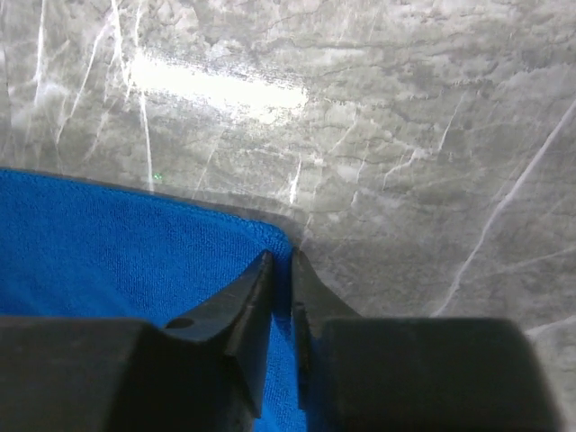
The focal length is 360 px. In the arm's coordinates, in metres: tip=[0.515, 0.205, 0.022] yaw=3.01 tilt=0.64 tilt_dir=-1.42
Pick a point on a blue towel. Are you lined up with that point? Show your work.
Blue towel: pixel (88, 249)
Where the gripper would land if it went straight down: (282, 258)
Error right in the image ≈ -0.095 m
Error up in the image ≈ -0.004 m
Image right, in the arm's axes = (cos(yaw), sin(yaw)) = (cos(3.01), sin(3.01)) = (-0.991, 0.131)
Image up, in the arm's axes = (-sin(yaw), cos(yaw)) = (-0.131, -0.991)
Move = error right * image right + error up * image up = -0.095 * (-0.991, 0.131) + (-0.004) * (-0.131, -0.991) = (0.095, -0.008) m
New position = tip + move = (0.515, 0.205) + (0.095, -0.008) = (0.610, 0.197) m
Distance to move = sqrt(0.095^2 + (-0.008)^2) = 0.095 m
Lined up (within 0.02 m)? 0.095 >= 0.02, so no
